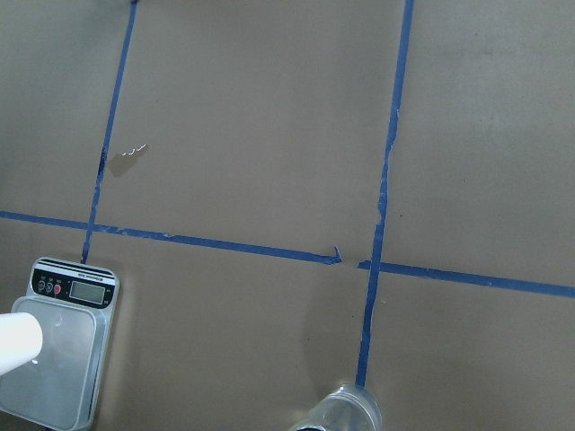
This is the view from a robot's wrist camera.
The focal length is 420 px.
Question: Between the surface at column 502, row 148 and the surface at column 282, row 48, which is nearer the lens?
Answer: The surface at column 502, row 148.

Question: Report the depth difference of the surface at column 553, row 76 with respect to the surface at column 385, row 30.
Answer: -6 centimeters.

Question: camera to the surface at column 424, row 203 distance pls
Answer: 44 centimeters.

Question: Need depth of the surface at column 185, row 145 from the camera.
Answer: 55 centimeters.

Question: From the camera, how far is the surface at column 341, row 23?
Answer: 51 centimeters.

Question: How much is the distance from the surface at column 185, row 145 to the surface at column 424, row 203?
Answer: 31 centimeters.

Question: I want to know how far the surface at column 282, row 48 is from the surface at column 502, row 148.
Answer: 29 centimeters.

